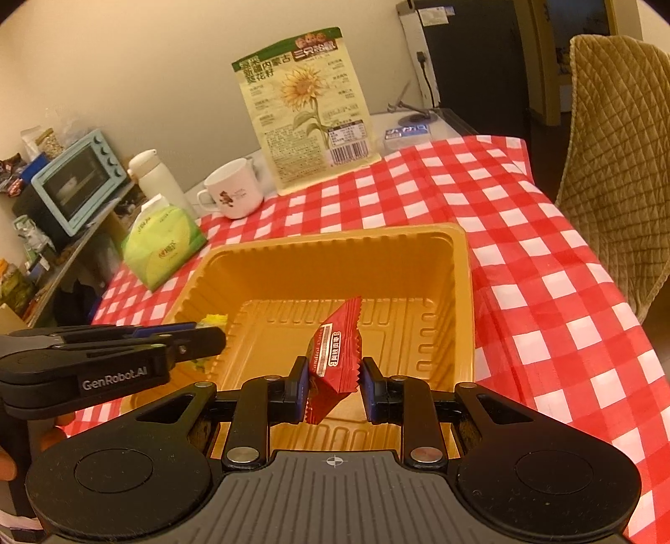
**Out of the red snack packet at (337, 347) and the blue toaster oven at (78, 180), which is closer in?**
red snack packet

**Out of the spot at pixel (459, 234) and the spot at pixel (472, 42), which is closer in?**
spot at pixel (459, 234)

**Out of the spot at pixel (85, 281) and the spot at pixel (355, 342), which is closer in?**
spot at pixel (355, 342)

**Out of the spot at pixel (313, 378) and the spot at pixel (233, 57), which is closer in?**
spot at pixel (313, 378)

